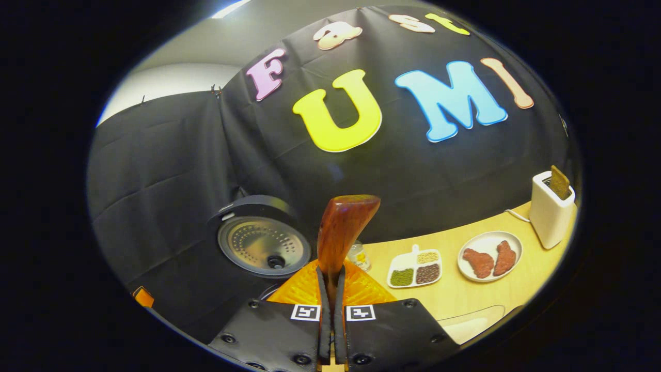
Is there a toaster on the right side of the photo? Yes, there is.
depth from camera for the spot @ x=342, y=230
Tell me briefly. About 0.095 m from the camera.
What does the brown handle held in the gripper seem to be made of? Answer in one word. Wood
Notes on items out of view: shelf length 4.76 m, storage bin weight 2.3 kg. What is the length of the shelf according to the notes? 4.76 m
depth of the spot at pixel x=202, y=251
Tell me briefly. It's roughly 0.659 m from the lens.
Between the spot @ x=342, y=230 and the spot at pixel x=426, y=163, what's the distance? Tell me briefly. 0.567 m or so.
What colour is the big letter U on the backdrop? The letter U is yellow.
